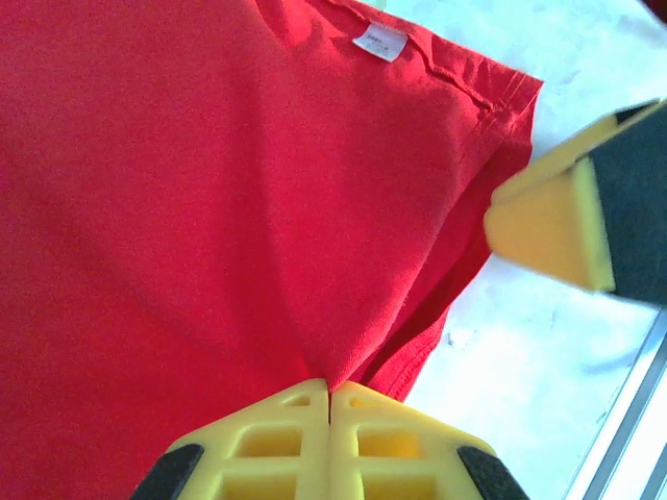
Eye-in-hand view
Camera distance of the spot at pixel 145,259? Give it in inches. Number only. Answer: 8.9
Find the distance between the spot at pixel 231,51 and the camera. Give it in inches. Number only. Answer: 9.9
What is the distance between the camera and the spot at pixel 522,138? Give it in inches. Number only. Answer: 11.1
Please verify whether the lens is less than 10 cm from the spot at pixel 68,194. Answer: No.
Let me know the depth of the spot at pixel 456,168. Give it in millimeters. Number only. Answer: 259
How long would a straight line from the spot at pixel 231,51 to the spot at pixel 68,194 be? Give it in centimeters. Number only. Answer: 12.9
